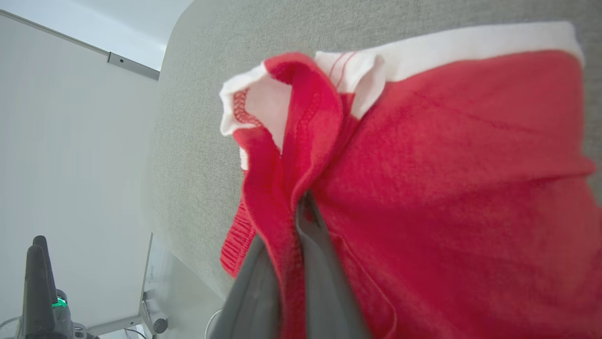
closer: the point at (92, 87) or the point at (215, 219) ... the point at (215, 219)
the point at (336, 21) depth from viewpoint ... 19 cm
the point at (95, 234) depth value ... 93 cm
